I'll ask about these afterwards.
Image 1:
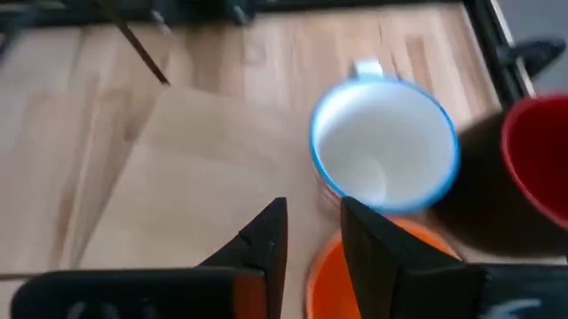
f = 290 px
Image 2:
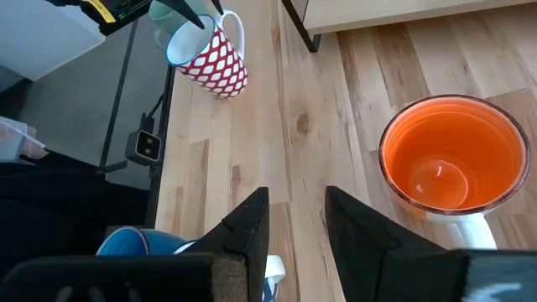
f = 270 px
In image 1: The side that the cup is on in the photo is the right.
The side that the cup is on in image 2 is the right.
